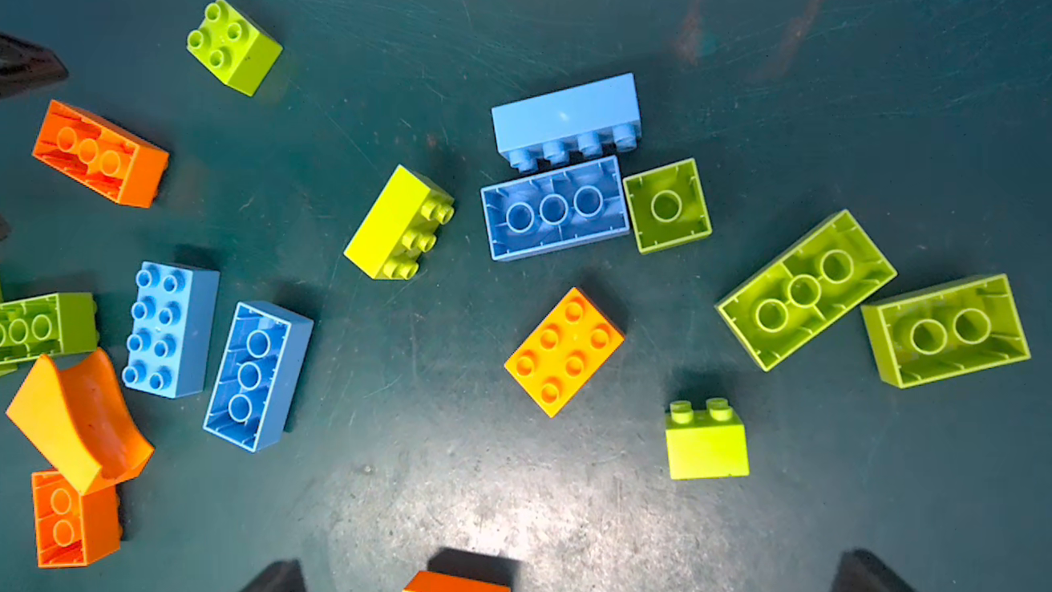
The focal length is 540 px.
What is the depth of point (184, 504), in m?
0.303
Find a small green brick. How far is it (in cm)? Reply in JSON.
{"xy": [944, 331], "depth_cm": 21.4}
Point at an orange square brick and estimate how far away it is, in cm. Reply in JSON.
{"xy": [105, 158], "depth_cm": 29.4}
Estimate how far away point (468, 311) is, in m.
0.275
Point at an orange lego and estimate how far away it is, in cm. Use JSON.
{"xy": [575, 338], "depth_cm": 24.5}
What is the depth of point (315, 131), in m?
0.292
